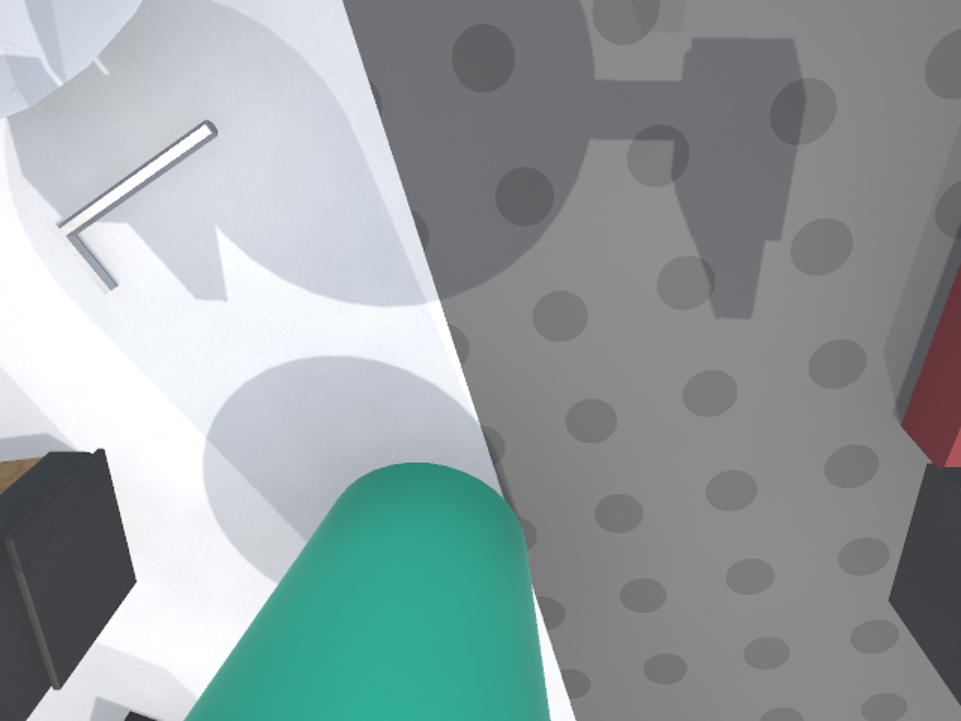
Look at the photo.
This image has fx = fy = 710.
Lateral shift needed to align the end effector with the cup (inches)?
Left by 0.7 in.
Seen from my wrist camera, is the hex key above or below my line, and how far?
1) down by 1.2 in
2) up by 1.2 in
2) up by 1.2 in
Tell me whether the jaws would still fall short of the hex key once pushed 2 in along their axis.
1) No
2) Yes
2) Yes
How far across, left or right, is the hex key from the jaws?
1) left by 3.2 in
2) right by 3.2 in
1) left by 3.2 in
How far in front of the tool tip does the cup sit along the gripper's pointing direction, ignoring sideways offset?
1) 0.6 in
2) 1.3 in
1) 0.6 in
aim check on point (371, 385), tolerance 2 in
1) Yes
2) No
1) Yes
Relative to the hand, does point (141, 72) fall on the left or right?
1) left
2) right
1) left
